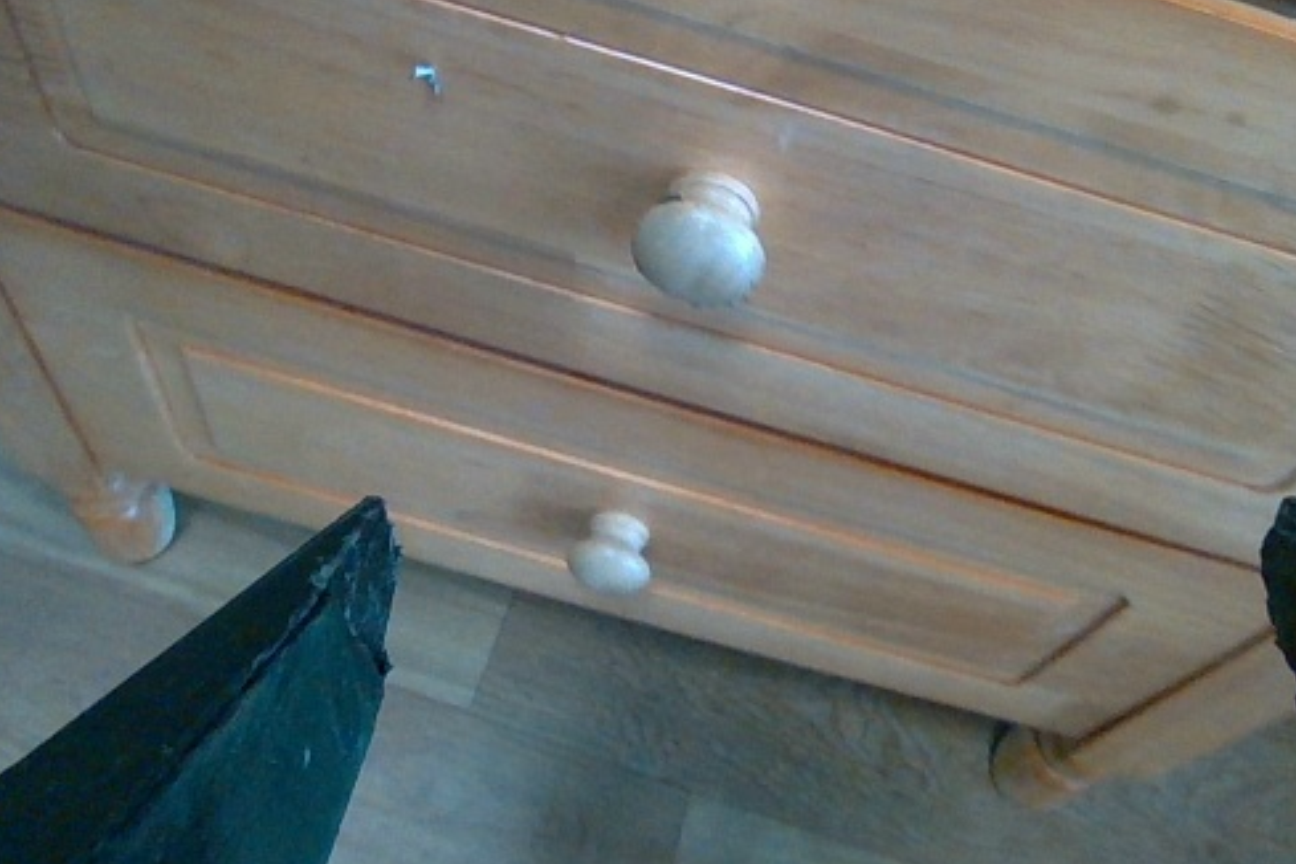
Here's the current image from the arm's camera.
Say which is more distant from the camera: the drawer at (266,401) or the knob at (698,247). the drawer
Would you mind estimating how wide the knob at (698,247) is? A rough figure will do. 24 millimetres
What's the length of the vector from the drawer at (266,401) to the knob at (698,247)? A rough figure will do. 181 millimetres
